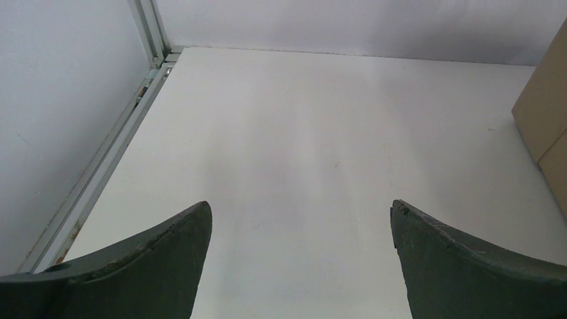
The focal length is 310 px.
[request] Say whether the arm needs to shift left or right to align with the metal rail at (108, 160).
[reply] left
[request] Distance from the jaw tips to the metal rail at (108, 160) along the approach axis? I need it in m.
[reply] ~0.157 meters
